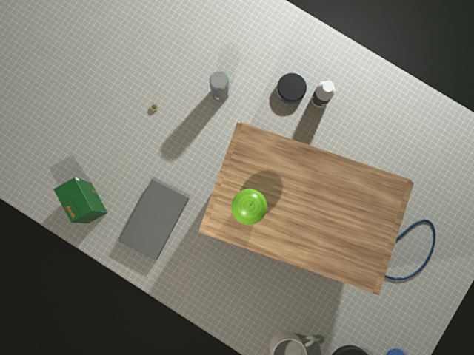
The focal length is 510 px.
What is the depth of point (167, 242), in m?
1.45
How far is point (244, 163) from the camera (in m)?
1.04
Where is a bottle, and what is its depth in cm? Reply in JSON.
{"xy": [323, 94], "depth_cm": 138.4}
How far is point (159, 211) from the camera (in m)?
1.44
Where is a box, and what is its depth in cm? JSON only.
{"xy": [80, 201], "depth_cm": 130.9}
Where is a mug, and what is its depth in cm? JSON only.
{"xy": [289, 345], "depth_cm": 141.9}
